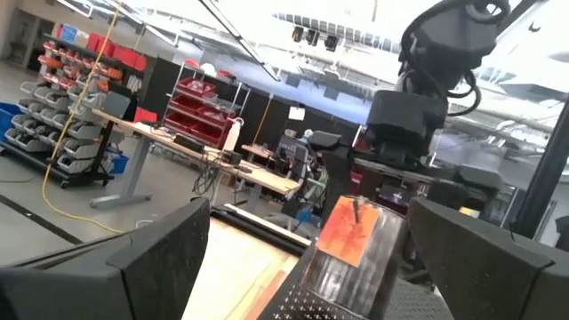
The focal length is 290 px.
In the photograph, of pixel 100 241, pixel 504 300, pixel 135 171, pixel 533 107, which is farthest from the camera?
pixel 533 107

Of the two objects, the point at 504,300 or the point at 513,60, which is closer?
the point at 504,300

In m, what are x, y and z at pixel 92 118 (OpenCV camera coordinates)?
(-1.609, -0.365, 2.368)

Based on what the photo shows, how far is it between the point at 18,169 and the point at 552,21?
15.274 ft

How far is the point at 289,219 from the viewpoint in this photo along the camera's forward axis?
2934mm

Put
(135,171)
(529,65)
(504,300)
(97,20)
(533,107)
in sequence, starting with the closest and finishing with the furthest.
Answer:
(504,300) → (135,171) → (529,65) → (533,107) → (97,20)

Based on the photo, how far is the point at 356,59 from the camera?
410.4cm

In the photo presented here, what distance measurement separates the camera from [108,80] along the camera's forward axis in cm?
230.3

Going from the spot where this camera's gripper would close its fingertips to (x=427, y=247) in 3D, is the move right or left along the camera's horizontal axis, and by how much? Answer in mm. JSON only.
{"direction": "right", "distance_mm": 36}

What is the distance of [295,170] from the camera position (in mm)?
3442

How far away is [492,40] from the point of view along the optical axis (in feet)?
0.85

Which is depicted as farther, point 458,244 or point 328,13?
point 328,13

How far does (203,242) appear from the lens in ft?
0.32

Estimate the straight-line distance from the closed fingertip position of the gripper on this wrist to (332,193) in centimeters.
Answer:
21.5

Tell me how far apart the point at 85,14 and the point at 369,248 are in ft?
18.17

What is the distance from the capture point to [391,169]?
0.29 meters

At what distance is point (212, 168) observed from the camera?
6.734 ft

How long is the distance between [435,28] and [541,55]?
3.63m

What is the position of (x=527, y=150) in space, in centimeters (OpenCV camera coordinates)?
(337.2, -16.8, 399.1)

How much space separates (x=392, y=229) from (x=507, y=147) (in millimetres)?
4930

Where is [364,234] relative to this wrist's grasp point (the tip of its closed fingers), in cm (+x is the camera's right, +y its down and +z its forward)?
(5.1, 3.7, 11.6)

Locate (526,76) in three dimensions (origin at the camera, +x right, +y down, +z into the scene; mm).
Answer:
(2660, -961, 3160)

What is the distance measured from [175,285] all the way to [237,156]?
218.2 centimetres

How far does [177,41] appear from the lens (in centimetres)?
482.4

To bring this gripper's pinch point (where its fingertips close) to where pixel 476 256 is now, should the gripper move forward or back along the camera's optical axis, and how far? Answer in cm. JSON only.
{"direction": "back", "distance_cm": 3.6}

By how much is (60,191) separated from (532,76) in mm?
4705
